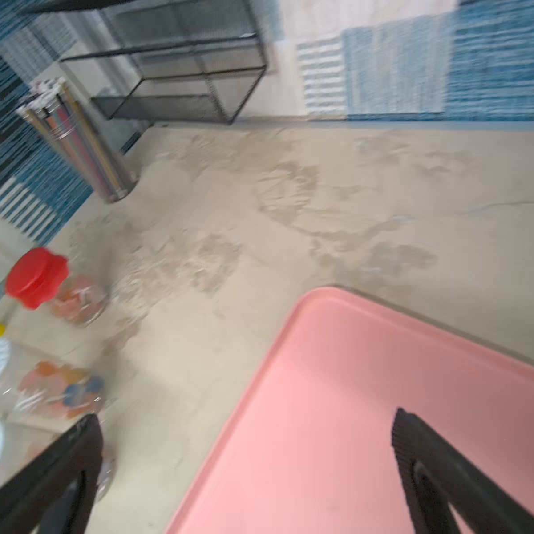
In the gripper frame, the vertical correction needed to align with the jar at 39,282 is 9 centimeters down.
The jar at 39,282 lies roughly 36 centimeters from the fingertips.
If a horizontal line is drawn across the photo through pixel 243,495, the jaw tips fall above it.
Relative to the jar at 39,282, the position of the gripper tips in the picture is lower.
